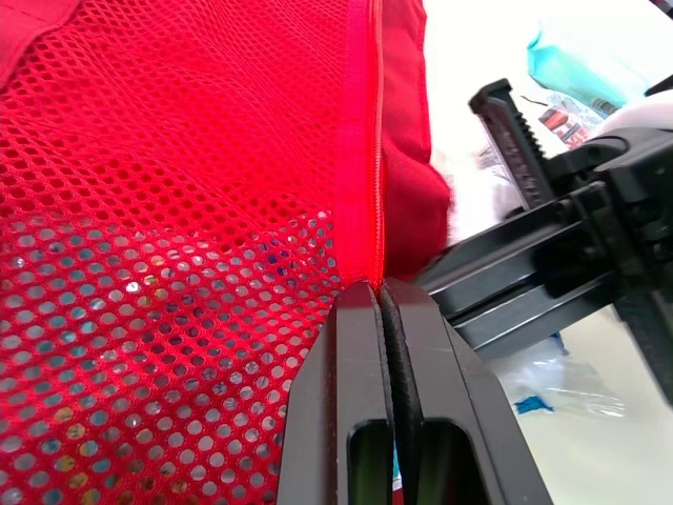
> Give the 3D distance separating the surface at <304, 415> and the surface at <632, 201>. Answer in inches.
approx. 3.8 in
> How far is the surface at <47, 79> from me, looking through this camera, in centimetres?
approx. 12.5 cm
